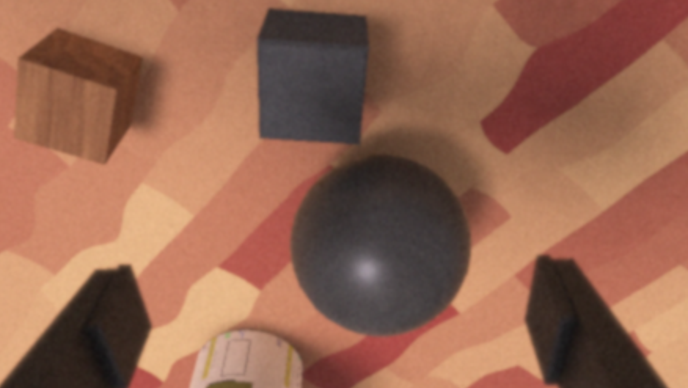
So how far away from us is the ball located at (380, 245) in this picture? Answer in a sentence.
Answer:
It's about 18.2 centimeters away.
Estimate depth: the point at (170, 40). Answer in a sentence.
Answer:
That's 20.7 centimeters.
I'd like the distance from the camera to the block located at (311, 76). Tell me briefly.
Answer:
17.9 centimeters.
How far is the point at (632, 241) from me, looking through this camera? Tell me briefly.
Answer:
Looks like 25.5 centimeters.
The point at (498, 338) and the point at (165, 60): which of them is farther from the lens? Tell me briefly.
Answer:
The point at (498, 338).
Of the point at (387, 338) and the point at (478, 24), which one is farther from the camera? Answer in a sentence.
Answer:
The point at (387, 338) is further.
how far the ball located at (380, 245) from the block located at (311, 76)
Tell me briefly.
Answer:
Roughly 5.6 centimeters.
